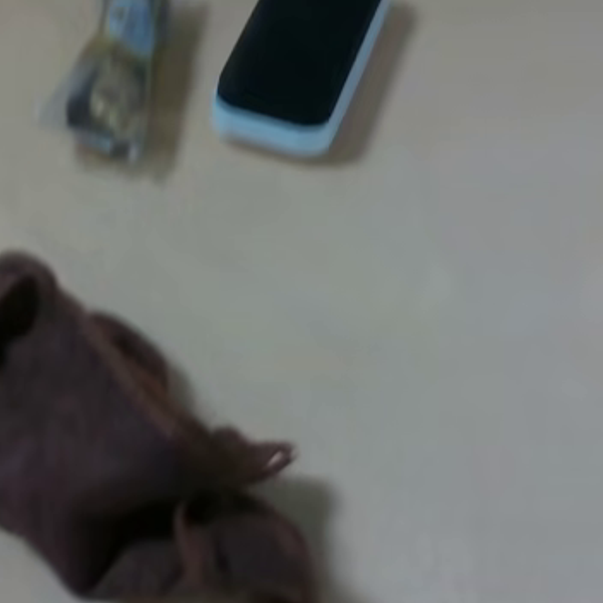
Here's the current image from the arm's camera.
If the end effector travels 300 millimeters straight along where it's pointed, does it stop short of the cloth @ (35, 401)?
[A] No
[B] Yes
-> [A]
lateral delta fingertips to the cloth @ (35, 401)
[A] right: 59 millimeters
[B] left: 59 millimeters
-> [B]
